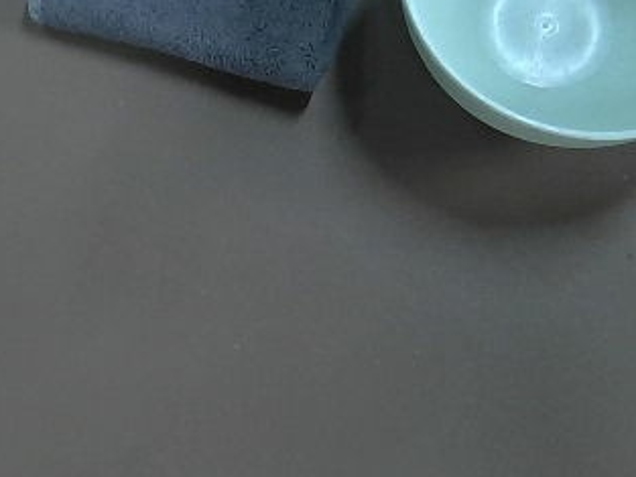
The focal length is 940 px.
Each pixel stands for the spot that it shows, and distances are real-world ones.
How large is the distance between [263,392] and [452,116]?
0.436ft

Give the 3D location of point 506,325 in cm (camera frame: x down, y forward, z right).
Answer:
(3.3, 36.2, 7.1)

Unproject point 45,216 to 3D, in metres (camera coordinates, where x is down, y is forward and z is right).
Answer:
(-0.009, 0.362, -0.107)

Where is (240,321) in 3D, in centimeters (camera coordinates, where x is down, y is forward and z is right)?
(3.2, 35.7, -3.0)

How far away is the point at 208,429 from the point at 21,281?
92 millimetres

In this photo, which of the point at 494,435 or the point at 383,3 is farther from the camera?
the point at 383,3

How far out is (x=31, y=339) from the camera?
35.1 centimetres

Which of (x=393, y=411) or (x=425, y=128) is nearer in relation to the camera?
(x=393, y=411)

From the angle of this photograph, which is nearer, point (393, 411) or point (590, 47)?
point (393, 411)

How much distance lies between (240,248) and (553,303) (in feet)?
0.40

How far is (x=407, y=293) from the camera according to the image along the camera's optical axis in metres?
0.36

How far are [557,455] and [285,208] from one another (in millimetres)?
137

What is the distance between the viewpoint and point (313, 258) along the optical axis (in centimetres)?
36.4

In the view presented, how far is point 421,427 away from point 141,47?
18.4cm

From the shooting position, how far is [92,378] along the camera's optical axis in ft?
1.15

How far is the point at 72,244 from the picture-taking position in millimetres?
360

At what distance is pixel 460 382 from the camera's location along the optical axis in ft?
1.17

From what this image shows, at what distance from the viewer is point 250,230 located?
0.36 metres

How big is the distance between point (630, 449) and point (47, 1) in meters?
0.28

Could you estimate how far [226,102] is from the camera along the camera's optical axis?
376 mm

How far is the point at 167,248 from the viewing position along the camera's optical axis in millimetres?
362
